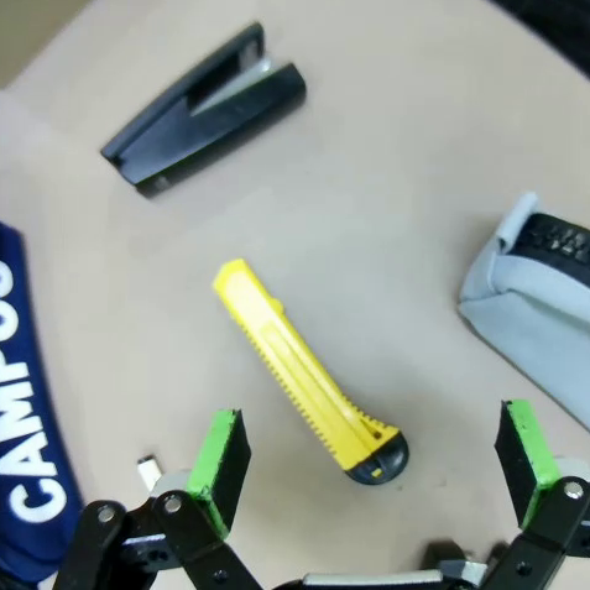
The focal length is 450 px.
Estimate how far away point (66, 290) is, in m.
0.23
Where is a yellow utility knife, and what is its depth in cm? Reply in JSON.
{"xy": [367, 448], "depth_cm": 23.5}
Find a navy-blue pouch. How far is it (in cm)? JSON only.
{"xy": [16, 497], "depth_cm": 18.2}
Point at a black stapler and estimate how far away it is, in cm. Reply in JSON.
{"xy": [230, 95], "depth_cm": 22.7}
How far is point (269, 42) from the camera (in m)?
0.26
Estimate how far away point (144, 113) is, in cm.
21.4
